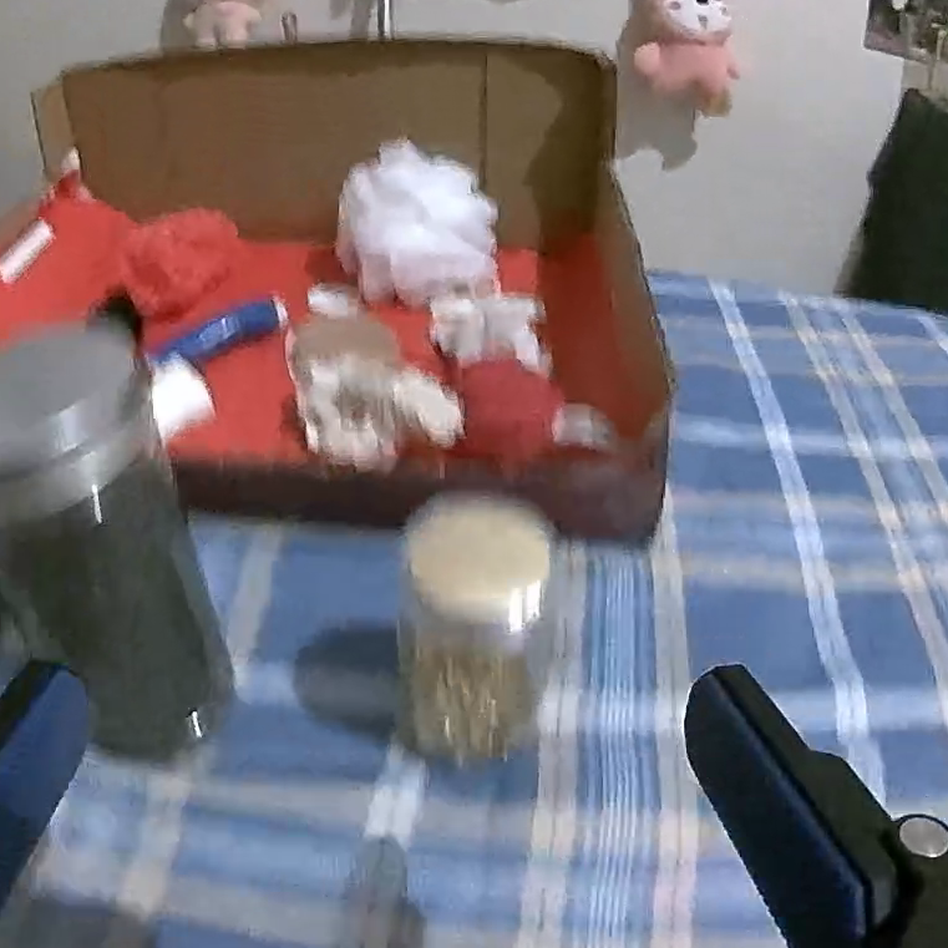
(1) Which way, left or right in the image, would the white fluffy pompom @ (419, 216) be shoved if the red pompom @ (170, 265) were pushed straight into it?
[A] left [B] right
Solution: [B] right
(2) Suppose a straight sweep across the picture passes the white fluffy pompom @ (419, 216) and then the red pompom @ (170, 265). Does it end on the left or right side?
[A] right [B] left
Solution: [B] left
